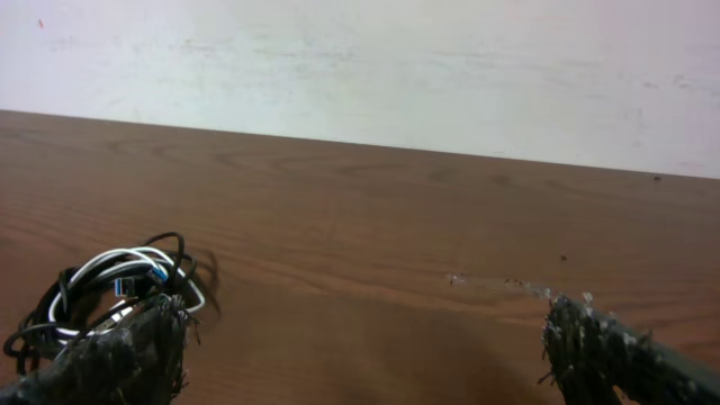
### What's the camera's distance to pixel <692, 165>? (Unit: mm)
around 523 millimetres

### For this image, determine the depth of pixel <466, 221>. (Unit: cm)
around 42.4 centimetres

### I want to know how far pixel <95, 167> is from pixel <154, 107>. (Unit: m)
around 0.174 metres

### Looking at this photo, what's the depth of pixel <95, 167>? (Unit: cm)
around 52.4 centimetres

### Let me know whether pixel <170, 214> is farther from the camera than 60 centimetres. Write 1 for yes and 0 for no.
0

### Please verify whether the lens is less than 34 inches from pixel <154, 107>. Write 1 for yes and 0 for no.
1

